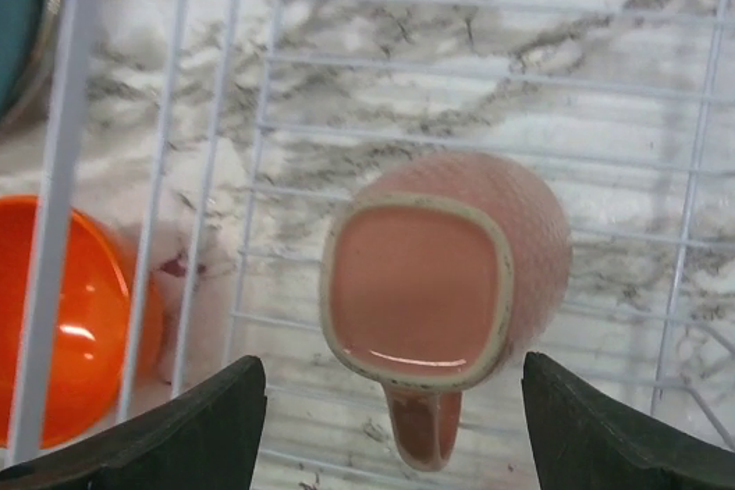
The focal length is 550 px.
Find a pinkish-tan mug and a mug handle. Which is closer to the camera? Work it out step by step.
Pinkish-tan mug: pixel (446, 266), depth ≈ 12.9 cm
Mug handle: pixel (425, 418), depth ≈ 16.3 cm
Depths: 12.9 < 16.3
Answer: pinkish-tan mug
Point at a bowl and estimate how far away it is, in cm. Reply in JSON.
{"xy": [102, 327], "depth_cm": 26.5}
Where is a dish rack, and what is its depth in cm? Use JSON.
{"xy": [663, 325], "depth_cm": 24.7}
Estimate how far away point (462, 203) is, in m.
0.130
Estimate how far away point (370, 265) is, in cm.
13.4
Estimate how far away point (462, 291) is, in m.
0.129
